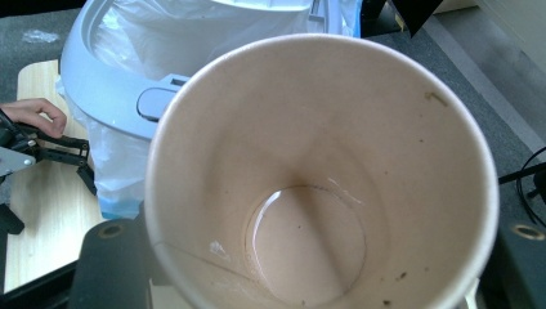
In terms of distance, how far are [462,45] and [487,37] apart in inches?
7.43

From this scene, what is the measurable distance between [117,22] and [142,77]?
0.302 feet

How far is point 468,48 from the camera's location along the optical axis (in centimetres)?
152.8

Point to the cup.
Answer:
[322, 179]

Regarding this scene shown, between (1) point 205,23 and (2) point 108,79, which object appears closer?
(2) point 108,79

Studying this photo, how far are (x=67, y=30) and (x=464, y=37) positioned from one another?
2098mm

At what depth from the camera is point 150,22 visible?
26.3cm

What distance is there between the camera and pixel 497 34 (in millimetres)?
1604

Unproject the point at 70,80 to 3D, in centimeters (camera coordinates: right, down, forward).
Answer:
(-12.8, -4.7, 17.6)

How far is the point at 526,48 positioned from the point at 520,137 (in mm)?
393

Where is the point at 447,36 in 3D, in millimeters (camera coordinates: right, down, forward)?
(985, -664, 1554)

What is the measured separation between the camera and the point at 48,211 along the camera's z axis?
37.2cm

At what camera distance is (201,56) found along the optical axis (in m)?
0.327

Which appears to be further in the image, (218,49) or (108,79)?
(218,49)

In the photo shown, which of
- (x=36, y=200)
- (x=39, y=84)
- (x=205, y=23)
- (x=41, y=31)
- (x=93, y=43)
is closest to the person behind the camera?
(x=93, y=43)

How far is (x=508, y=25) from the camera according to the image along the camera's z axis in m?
1.247

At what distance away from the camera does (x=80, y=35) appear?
0.616ft

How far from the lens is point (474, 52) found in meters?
1.520
